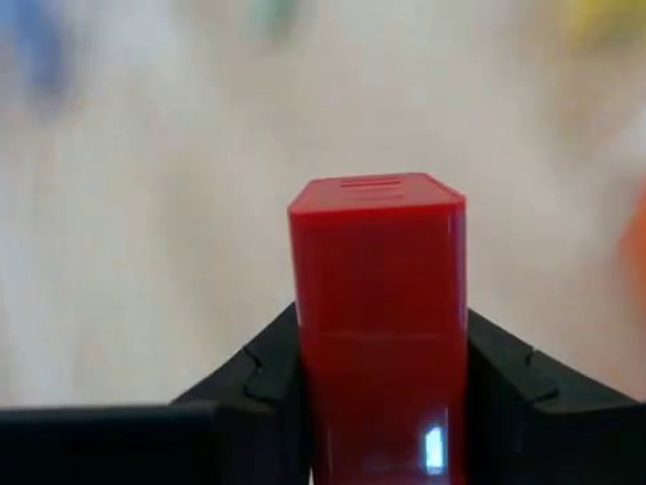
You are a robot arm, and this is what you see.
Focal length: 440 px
The depth of the red block at column 378, row 317 is 6.7 centimeters.
In this image, the depth of point column 374, row 70 is roughly 31.5 centimeters.
In camera coordinates, point column 151, row 225 has a depth of 27.2 centimeters.
Point column 404, row 293 is at a depth of 6.6 centimeters.
As the crow flies, point column 479, row 271 to the red block at column 378, row 317 is 18.8 centimeters.
Seen from the camera, point column 456, row 319 lies at a depth of 6.8 centimeters.
The distance from the camera to point column 364, row 78 comes out to 31.2 centimeters.
